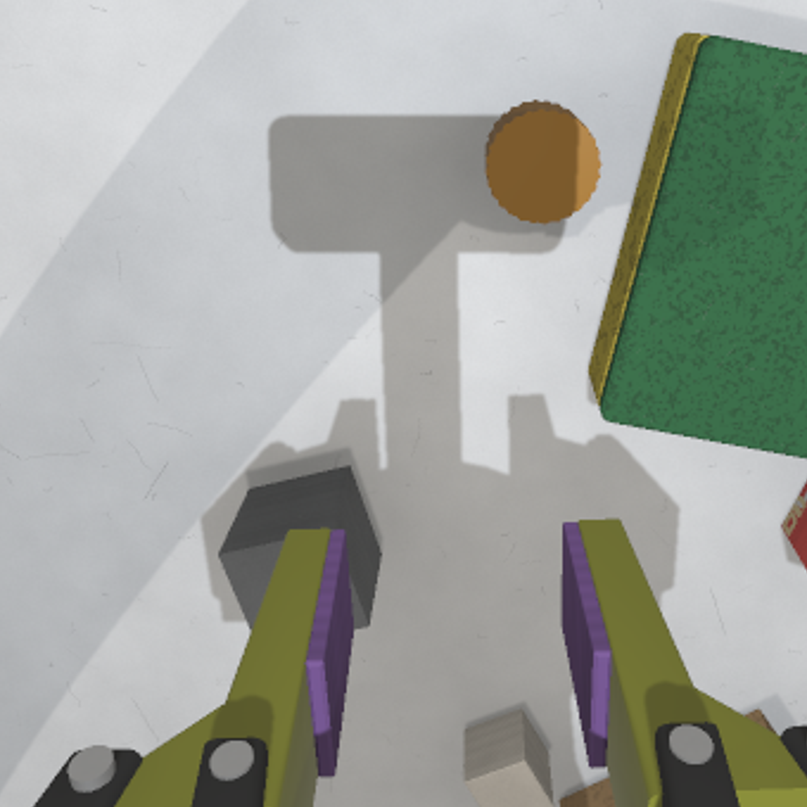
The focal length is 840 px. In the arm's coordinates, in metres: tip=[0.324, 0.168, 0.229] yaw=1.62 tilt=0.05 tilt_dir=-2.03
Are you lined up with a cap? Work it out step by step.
Cap: at (542, 162)
Spot straight below the gripper: (465, 305)
Offset right in the picture: about 0.021 m
Offset up in the picture: about 0.048 m
Picture right, in the arm's axes = (cos(yaw), sin(yaw)) = (cos(1.62), sin(1.62)) = (-0.049, 0.999)
Picture up, in the arm's axes = (-sin(yaw), cos(yaw)) = (-0.999, -0.049)
Move = offset right * picture right + offset up * picture up = 0.021 * (-0.049, 0.999) + 0.048 * (-0.999, -0.049) = (-0.049, 0.019) m
Goal = tip + move = (0.324, 0.168) + (-0.049, 0.019) = (0.275, 0.187) m
Distance to move = sqrt((-0.049)^2 + 0.019^2) = 0.053 m
Lined up (within 0.02 m)? 0.053 >= 0.02, so no
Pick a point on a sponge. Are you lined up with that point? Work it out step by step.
Sponge: at (770, 243)
Spot straight below the gripper: (465, 305)
Offset right in the picture: about 0.080 m
Offset up in the picture: about 0.027 m
Picture right, in the arm's axes = (cos(yaw), sin(yaw)) = (cos(1.62), sin(1.62)) = (-0.049, 0.999)
Picture up, in the arm's axes = (-sin(yaw), cos(yaw)) = (-0.999, -0.049)
Move = offset right * picture right + offset up * picture up = 0.080 * (-0.049, 0.999) + 0.027 * (-0.999, -0.049) = (-0.031, 0.079) m
Goal = tip + move = (0.324, 0.168) + (-0.031, 0.079) = (0.293, 0.247) m
Distance to move = sqrt((-0.031)^2 + 0.079^2) = 0.085 m
Lined up (within 0.02 m)? 0.085 >= 0.02, so no
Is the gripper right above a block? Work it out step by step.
Block: at (300, 509)
Spot straight below the gripper: (465, 305)
Offset right in the picture: about -0.053 m
Offset up in the picture: about -0.058 m
Picture right, in the arm's axes = (cos(yaw), sin(yaw)) = (cos(1.62), sin(1.62)) = (-0.049, 0.999)
Picture up, in the arm's axes = (-sin(yaw), cos(yaw)) = (-0.999, -0.049)
Move = offset right * picture right + offset up * picture up = -0.053 * (-0.049, 0.999) + (-0.058) * (-0.999, -0.049) = (0.061, -0.050) m
Goal = tip + move = (0.324, 0.168) + (0.061, -0.050) = (0.385, 0.118) m
Distance to move = sqrt(0.061^2 + (-0.050)^2) = 0.079 m
Lined up (within 0.02 m)? 0.079 >= 0.02, so no
